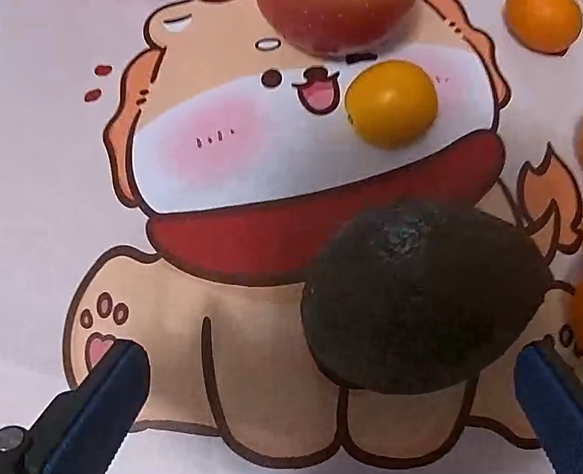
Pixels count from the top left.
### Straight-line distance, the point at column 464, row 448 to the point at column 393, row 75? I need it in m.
0.138 m

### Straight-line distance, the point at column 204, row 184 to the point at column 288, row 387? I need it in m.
0.082 m

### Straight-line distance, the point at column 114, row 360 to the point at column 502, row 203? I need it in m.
0.150 m

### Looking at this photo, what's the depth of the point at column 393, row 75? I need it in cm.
15.1 cm

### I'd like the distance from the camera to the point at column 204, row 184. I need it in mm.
172 mm

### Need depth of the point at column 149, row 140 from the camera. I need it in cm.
17.8 cm

